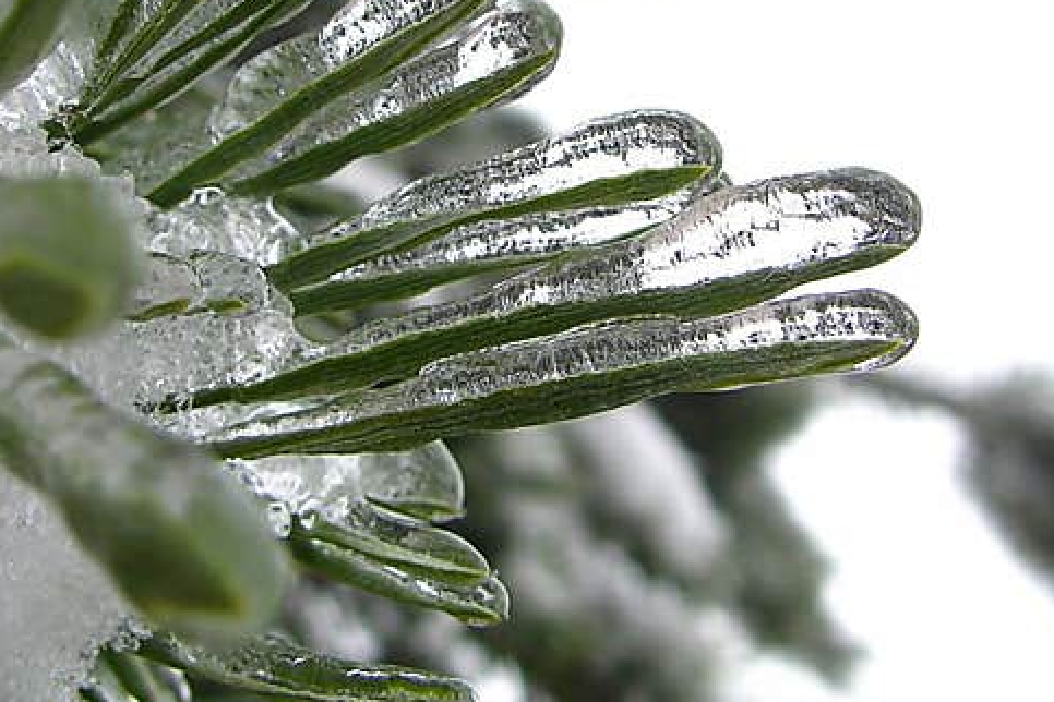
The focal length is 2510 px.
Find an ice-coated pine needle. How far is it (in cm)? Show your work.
Position in the image: (631, 280)
Edge pixels: (199, 397), (913, 201)
Size in pixels = √((913 − 199)² + (397 − 201)²) = 740 px
True size ≈ 4.0 cm
Distance = focal length × true size ÷ size in pixels = 2510 × 4.0 ÷ 740 = 13.6 cm
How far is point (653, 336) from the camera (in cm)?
13.4
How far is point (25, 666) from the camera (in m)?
0.145
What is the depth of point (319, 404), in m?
0.145
